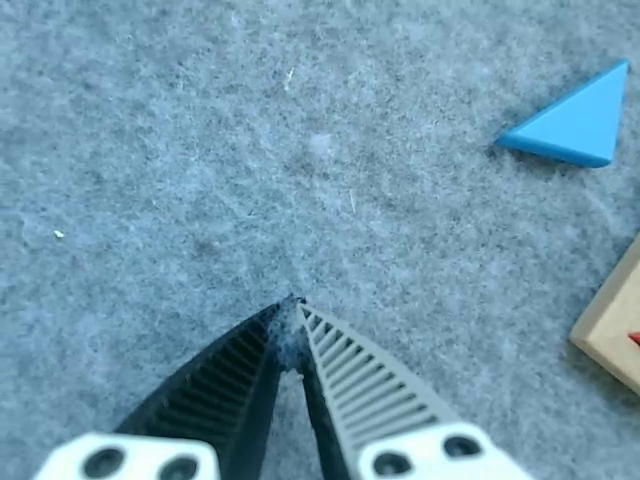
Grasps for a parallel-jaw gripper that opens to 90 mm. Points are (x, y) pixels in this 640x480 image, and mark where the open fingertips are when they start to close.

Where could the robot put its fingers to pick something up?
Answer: [[532, 72], [614, 201]]

